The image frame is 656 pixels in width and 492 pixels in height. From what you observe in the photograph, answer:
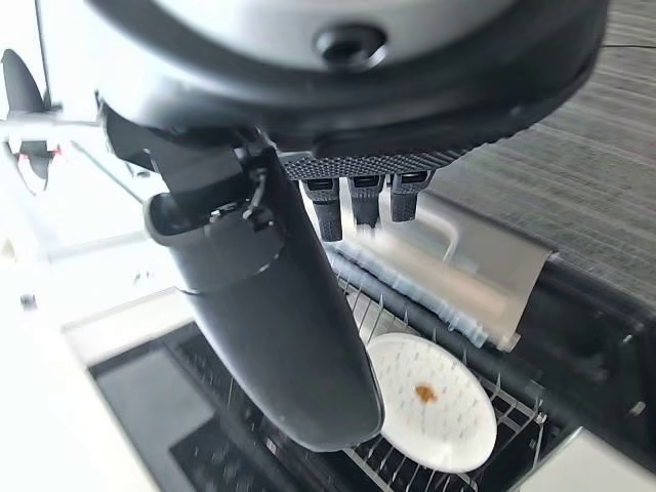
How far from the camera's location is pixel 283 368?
3.27 inches

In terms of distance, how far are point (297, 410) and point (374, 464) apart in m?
0.454

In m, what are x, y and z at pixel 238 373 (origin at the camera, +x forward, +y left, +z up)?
(0.084, 0.025, -0.032)

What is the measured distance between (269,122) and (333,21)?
19 mm

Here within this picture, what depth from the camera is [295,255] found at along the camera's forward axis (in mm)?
73

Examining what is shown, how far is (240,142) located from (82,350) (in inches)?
22.96

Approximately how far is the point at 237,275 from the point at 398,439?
1.634ft

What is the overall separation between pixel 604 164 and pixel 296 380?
687mm

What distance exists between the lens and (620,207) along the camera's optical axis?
53.7cm

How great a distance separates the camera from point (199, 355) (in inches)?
20.58

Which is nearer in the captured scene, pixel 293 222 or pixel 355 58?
pixel 355 58

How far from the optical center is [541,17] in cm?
4.3

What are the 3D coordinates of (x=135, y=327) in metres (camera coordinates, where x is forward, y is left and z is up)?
(0.542, 0.338, -0.127)

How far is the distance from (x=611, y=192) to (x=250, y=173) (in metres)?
0.701

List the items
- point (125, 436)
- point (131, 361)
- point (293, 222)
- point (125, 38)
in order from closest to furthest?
point (125, 38) < point (293, 222) < point (125, 436) < point (131, 361)

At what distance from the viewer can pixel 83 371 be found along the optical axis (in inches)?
17.74

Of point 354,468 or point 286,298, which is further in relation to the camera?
point 354,468

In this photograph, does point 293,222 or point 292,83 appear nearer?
point 292,83

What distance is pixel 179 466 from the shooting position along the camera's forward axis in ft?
1.269

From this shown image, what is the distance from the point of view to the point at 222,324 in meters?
0.075

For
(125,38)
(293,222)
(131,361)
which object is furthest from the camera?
(131,361)

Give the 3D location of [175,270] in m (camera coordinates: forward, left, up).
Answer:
(0.067, 0.033, -0.003)

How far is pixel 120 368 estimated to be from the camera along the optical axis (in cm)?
47.1
